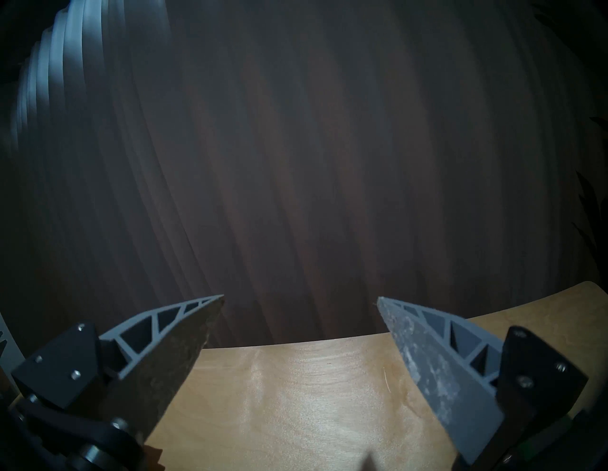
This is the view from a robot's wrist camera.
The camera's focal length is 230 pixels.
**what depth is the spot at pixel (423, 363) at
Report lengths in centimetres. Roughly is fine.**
around 7 centimeters

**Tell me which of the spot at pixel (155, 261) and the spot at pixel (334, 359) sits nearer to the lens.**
the spot at pixel (334, 359)

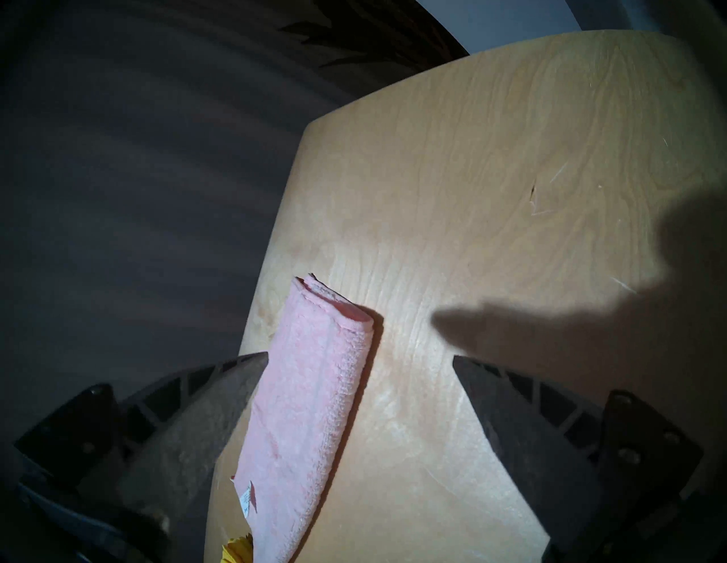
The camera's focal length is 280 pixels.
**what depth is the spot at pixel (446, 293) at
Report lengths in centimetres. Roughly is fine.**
around 18 centimeters

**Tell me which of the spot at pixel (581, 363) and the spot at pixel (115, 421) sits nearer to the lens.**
the spot at pixel (115, 421)

